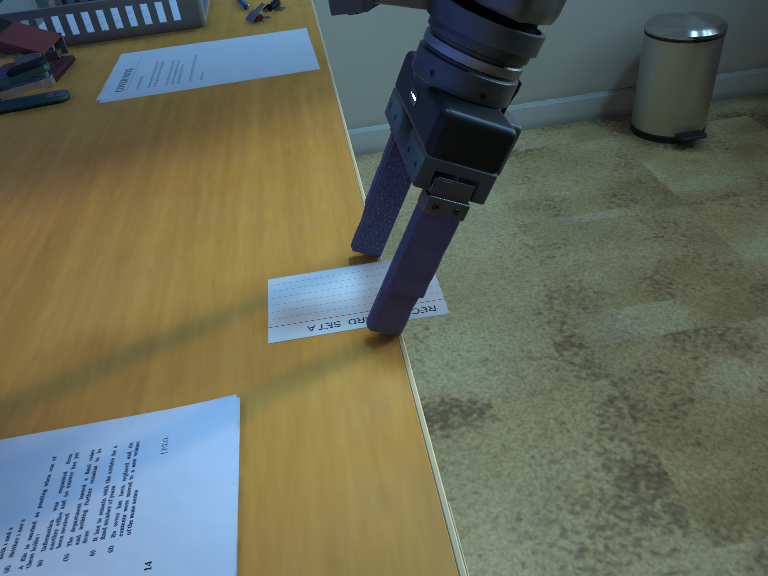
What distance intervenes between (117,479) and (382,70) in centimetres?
204.5

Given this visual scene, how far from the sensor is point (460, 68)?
362 mm

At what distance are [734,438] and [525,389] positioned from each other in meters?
0.40

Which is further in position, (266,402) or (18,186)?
(18,186)

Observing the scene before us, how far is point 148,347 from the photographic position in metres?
0.46

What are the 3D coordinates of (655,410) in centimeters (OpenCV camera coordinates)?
(55.0, 24.8, 131.9)

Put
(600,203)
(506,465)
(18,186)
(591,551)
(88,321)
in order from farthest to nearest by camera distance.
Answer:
(600,203), (506,465), (591,551), (18,186), (88,321)

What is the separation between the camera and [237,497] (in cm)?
34.8

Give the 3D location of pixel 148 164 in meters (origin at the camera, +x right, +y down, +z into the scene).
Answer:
(-0.252, -0.132, 0.697)

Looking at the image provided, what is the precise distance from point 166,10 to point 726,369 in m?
1.30

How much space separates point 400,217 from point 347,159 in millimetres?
1348

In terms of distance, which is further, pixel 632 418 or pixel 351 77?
pixel 351 77

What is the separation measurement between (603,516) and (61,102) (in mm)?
1080

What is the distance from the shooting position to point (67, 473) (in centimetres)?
37.1

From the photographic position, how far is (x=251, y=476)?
0.36 m

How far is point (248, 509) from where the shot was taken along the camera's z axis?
343 millimetres

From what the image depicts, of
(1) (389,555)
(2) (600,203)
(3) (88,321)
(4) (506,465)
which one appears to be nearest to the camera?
(1) (389,555)

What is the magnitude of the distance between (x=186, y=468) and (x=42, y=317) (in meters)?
0.21

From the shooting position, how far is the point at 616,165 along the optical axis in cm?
214.0

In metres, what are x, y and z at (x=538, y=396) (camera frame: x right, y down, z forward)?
(0.327, 0.229, 1.378)

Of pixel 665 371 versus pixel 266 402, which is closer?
pixel 266 402

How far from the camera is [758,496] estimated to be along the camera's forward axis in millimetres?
1147

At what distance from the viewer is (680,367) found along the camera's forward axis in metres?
1.41
